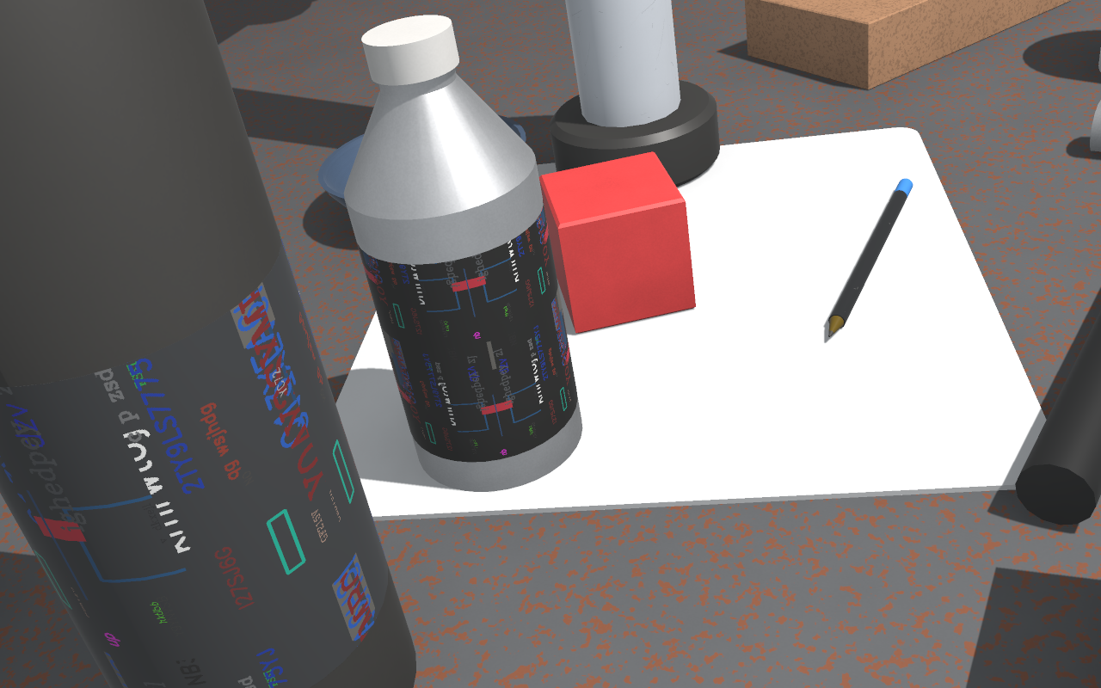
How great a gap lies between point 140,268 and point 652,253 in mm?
289

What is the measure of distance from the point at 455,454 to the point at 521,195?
0.10 m

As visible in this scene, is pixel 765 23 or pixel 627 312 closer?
pixel 627 312

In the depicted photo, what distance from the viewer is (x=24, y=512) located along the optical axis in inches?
10.53

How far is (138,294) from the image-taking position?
235 millimetres

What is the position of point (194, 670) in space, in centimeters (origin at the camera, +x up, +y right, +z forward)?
(-8.6, -9.3, 28.9)

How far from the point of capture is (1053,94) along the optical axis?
25.52 inches

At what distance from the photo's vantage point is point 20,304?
0.23 metres

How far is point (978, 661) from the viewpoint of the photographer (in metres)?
0.33

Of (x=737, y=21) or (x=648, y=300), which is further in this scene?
(x=737, y=21)

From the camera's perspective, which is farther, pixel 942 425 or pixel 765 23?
pixel 765 23

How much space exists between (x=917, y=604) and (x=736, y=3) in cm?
64.7

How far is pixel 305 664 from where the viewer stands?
302mm

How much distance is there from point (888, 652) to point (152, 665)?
212 millimetres

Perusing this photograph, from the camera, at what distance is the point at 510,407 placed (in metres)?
0.40

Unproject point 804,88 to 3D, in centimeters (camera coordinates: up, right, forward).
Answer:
(16.7, 16.5, 71.5)

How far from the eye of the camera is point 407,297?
37.9cm

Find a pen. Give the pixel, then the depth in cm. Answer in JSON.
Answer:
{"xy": [869, 257], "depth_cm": 50.9}
